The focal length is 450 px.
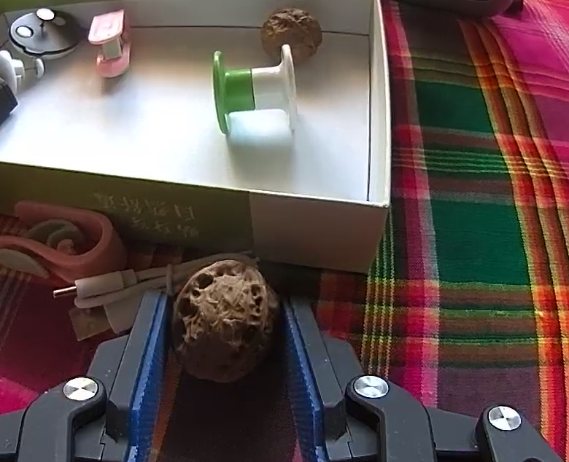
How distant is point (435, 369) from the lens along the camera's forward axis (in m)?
0.124

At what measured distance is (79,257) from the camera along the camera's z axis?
0.126 metres

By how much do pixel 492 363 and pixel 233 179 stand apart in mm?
110

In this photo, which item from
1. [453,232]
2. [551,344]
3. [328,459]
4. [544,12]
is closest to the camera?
[328,459]

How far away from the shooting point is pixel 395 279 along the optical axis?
0.467 feet

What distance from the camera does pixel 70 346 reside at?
0.127 meters

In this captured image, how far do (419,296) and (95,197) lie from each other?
0.348ft

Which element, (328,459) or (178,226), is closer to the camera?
(328,459)

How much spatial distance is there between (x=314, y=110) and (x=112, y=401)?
0.476ft

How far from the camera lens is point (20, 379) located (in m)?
0.119

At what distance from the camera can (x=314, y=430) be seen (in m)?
0.076

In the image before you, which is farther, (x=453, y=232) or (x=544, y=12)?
(x=544, y=12)

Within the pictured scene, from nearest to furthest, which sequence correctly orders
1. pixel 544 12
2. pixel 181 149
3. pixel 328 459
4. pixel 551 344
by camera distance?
1. pixel 328 459
2. pixel 551 344
3. pixel 181 149
4. pixel 544 12

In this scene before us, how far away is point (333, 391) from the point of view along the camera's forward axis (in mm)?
81

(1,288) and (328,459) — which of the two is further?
(1,288)

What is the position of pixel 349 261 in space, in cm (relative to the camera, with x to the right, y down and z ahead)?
(2.0, 1.0, 13.7)

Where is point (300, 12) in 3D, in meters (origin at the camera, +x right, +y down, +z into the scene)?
(0.010, -0.100, 0.191)

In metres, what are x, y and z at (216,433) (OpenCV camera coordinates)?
(-0.017, 0.056, 0.115)

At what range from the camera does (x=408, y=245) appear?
0.491 ft

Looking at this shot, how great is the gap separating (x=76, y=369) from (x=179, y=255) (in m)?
0.050

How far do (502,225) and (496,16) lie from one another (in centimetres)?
17.4

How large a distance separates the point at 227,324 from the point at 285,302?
0.063 ft

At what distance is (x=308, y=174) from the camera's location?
0.165 metres
